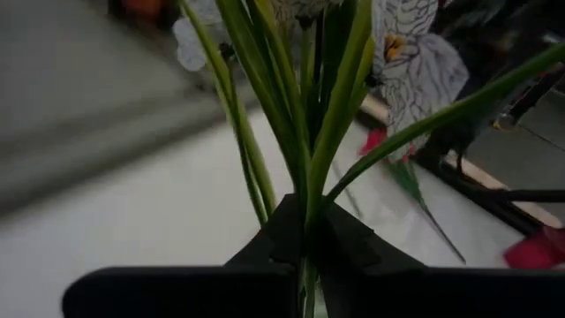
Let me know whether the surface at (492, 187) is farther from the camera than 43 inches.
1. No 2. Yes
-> 1
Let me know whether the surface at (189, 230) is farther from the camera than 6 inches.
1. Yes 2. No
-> 1
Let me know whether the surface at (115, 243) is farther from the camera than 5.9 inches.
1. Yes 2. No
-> 1
